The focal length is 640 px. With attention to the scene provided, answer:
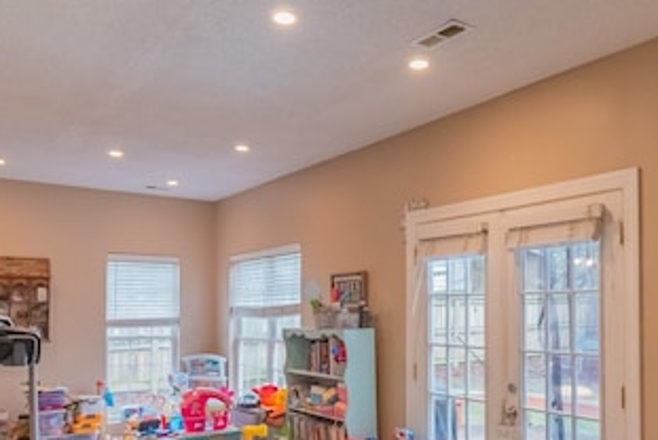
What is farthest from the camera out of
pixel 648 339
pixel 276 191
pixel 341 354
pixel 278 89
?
pixel 276 191

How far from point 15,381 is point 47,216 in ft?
5.59

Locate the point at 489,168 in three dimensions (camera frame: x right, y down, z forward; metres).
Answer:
(1.00, -0.31, 3.94)

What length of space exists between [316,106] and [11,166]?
11.2 feet

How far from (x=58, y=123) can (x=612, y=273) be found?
3.81m

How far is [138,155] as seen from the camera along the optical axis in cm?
559

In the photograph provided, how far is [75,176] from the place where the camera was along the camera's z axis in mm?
6514

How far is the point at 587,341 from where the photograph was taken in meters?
3.25

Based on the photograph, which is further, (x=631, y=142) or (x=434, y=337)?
(x=434, y=337)

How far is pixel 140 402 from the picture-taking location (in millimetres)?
6964

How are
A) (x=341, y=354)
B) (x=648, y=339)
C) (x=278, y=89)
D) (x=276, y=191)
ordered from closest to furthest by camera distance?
(x=648, y=339), (x=278, y=89), (x=341, y=354), (x=276, y=191)

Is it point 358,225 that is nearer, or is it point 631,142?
point 631,142

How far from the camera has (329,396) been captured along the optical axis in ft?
15.7

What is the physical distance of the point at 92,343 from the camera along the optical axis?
6899 millimetres

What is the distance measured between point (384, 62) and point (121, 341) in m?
5.00

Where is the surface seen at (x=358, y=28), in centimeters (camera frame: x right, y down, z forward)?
(14, -87, 305)

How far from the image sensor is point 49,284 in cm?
675

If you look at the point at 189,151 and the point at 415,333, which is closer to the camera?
the point at 415,333

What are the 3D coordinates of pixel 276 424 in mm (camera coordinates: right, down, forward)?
(-456, 1791, 5429)

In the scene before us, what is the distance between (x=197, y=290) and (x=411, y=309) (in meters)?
3.81

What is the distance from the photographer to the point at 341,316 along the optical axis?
494 centimetres

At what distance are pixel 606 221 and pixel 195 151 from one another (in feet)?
11.0

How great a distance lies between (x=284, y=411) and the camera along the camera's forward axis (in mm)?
5376
